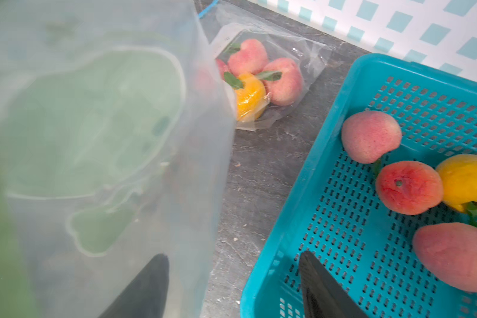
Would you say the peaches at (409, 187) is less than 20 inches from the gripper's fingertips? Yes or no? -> Yes.
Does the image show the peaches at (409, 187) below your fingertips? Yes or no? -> No.
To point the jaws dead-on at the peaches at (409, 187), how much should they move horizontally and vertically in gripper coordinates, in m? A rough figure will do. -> Right: 0.22 metres, then down: 0.06 metres.
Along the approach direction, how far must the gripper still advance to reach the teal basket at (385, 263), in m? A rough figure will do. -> About 0.13 metres.
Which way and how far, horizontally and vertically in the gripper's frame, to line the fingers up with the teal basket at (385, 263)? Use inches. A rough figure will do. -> Right: 8 inches, then down: 6 inches.
